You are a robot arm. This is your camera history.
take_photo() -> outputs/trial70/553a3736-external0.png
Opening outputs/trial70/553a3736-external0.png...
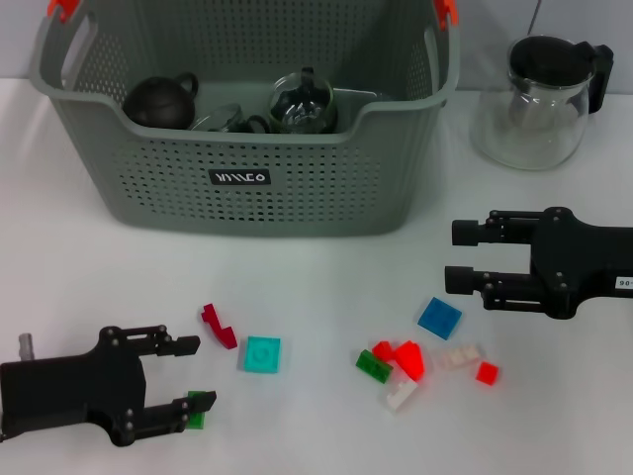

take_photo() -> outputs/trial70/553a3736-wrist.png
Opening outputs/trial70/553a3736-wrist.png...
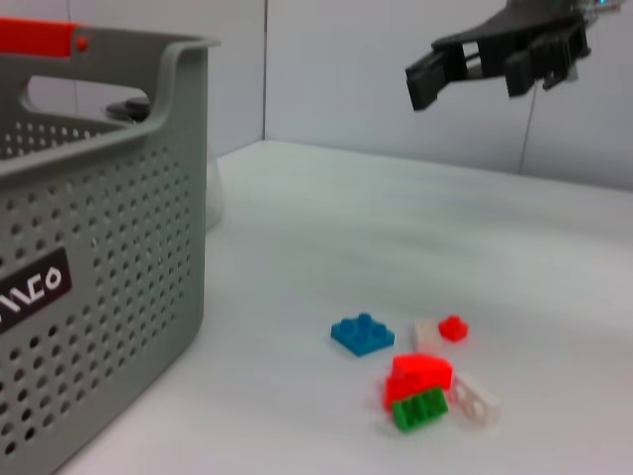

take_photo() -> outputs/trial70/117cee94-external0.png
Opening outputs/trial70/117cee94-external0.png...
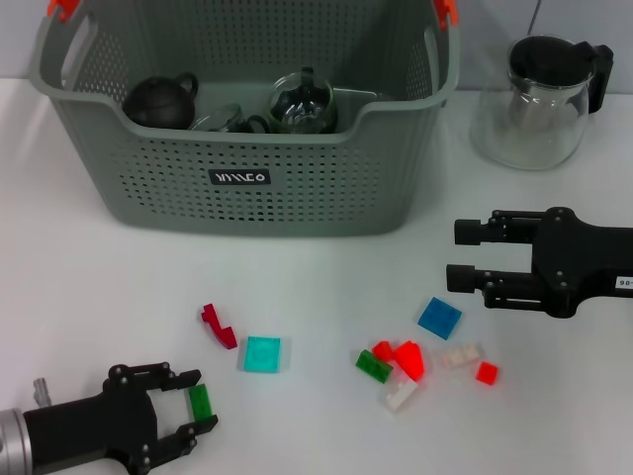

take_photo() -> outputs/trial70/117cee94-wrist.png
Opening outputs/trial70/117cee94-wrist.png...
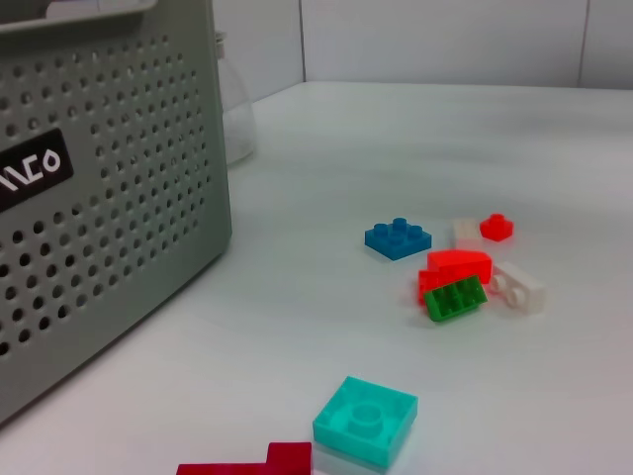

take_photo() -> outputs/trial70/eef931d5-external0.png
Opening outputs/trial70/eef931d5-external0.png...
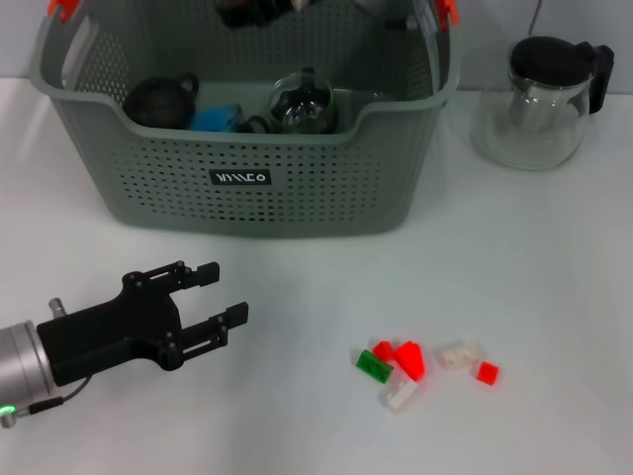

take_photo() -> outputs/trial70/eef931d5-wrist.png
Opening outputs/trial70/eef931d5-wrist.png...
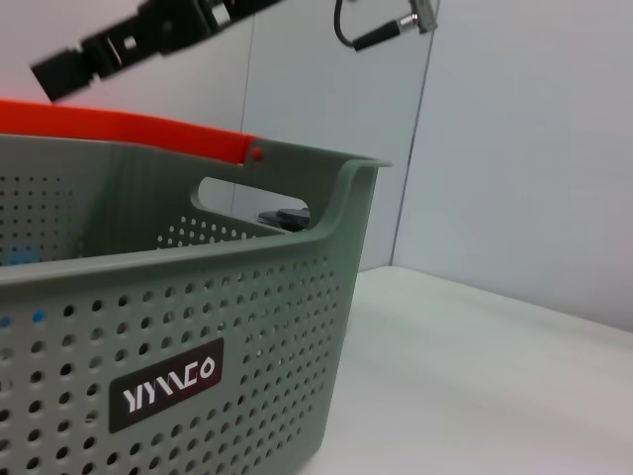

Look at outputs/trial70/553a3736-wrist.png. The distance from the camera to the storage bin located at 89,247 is two hundred seventy-five millimetres.
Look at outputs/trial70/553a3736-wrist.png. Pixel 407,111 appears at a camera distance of eight hundred sixty-eight millimetres.
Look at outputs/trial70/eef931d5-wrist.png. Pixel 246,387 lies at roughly two hundred eighty-six millimetres from the camera.
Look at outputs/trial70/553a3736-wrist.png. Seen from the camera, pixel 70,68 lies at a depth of four hundred twenty-one millimetres.
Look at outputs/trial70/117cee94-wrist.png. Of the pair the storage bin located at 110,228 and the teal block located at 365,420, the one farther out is the storage bin.
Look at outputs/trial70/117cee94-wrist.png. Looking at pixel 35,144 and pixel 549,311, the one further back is pixel 549,311.
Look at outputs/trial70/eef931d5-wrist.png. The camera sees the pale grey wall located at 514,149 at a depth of eight hundred thirty-eight millimetres.
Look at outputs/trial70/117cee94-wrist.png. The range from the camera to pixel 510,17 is seven hundred eighty-eight millimetres.
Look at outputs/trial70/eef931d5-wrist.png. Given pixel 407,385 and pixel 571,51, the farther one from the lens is pixel 571,51.
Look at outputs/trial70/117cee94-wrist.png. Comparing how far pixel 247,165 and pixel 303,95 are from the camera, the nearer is pixel 247,165.
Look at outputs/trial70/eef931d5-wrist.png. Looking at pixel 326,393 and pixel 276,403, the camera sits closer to pixel 276,403.
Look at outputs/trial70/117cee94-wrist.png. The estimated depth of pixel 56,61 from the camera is two hundred fifty-one millimetres.
